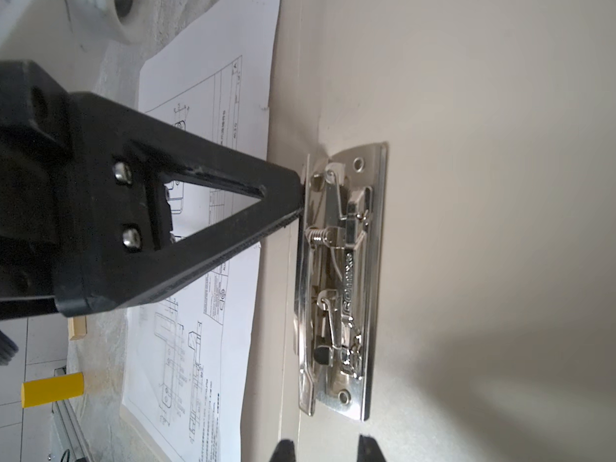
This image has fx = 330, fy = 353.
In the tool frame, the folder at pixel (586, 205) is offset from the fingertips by 68 millimeters to the right, 60 millimeters up and 20 millimeters forward.
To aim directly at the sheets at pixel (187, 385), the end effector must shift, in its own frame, down.
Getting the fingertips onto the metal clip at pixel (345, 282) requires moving 8 millimeters to the right, 16 millimeters up and 58 millimeters forward.
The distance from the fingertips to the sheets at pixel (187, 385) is 184 millimeters.
